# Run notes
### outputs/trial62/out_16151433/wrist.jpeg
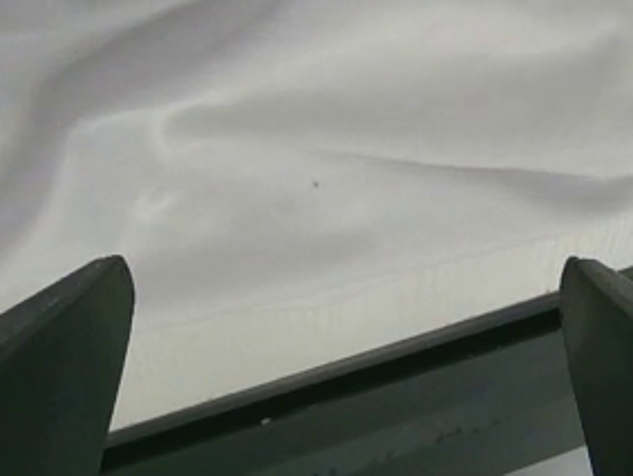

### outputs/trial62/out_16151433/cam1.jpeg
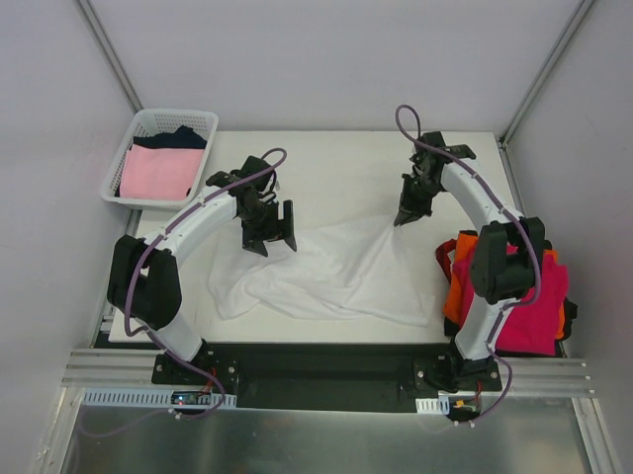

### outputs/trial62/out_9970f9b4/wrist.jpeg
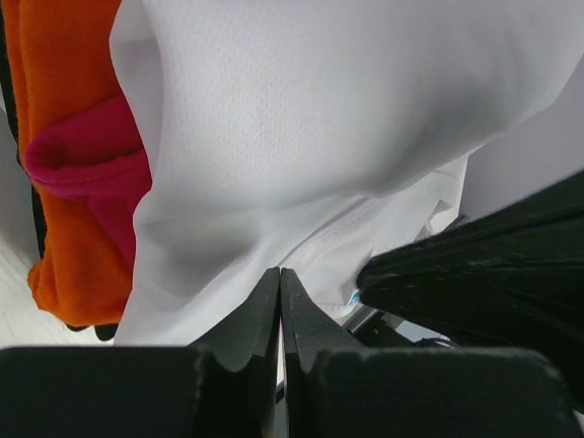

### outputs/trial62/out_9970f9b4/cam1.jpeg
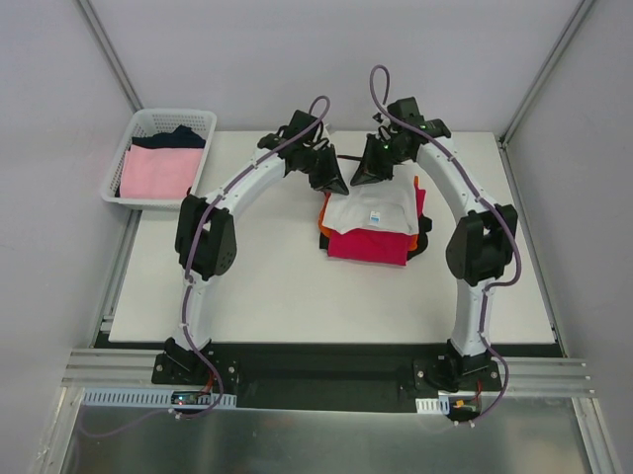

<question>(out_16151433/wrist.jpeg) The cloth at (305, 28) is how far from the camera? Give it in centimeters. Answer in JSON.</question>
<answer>{"estimate_cm": 23.6}</answer>
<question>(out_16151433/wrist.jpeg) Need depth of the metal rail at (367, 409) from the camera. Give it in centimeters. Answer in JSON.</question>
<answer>{"estimate_cm": 39.4}</answer>
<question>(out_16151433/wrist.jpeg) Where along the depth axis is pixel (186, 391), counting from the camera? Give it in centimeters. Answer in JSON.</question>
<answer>{"estimate_cm": 34.3}</answer>
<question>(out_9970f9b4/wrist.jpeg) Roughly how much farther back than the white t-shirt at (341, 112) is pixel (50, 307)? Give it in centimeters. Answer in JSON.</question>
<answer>{"estimate_cm": 6.7}</answer>
